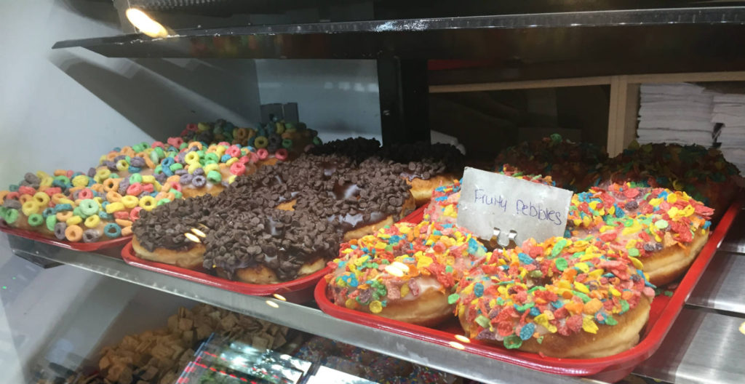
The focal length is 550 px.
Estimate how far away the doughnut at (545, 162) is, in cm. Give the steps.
Edges: (498, 154), (594, 180)
Real size: about 9.7 cm
Size in pixels = sqrt((594 - 498)^2 + (180 - 154)^2) = 99 px
Distance = focal length * real size / size in pixels = 550 * 9.7 / 99 = 53.9 cm
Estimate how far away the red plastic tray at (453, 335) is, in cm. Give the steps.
Edges: (313, 293), (737, 215)
Real size: about 23.6 cm
Size in pixels = sqrt((737 - 313)^2 + (293 - 215)^2) = 431 px
Distance = focal length * real size / size in pixels = 550 * 23.6 / 431 = 30.1 cm
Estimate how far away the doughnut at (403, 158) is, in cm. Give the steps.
Edges: (308, 152), (464, 162)
Real size: about 16.8 cm
Size in pixels = sqrt((464 - 308)^2 + (162 - 152)^2) = 156 px
Distance = focal length * real size / size in pixels = 550 * 16.8 / 156 = 59.2 cm
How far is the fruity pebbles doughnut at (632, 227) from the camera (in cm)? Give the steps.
Edges: (573, 195), (692, 263)
Real size: about 9.5 cm
Size in pixels = sqrt((692 - 573)^2 + (263 - 195)^2) = 137 px
Distance = focal length * real size / size in pixels = 550 * 9.5 / 137 = 38.1 cm
